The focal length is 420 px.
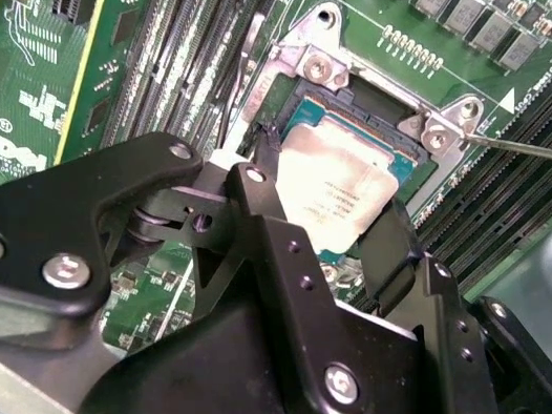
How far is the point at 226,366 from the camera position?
6.4 centimetres

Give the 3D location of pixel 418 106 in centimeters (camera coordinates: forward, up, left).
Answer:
(13.5, 3.3, -4.7)

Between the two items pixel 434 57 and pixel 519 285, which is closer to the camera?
pixel 434 57

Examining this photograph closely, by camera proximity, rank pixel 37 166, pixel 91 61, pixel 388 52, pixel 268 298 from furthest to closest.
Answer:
1. pixel 37 166
2. pixel 388 52
3. pixel 91 61
4. pixel 268 298

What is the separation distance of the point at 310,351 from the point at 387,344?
0.093 feet

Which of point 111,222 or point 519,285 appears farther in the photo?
point 519,285

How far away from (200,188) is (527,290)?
13.6 centimetres

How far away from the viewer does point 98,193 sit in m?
0.08

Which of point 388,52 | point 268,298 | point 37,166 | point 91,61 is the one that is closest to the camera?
point 268,298

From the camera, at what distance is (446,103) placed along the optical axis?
136mm

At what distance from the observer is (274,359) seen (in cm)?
6.8

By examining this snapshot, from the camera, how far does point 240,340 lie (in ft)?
0.23

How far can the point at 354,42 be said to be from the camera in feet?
0.42

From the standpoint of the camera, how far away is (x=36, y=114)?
15.1 centimetres

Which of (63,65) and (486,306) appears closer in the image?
(486,306)

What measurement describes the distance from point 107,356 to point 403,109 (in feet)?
0.37

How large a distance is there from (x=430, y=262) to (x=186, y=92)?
94 millimetres

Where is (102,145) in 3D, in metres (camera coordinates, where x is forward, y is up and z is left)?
(0.149, 0.022, 0.061)

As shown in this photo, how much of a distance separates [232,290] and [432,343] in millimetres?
44

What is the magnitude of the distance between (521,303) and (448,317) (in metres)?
0.09

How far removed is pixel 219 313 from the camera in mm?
73

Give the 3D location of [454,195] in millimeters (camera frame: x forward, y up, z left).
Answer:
(154, 4, -68)

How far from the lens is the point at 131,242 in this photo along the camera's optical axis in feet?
0.34
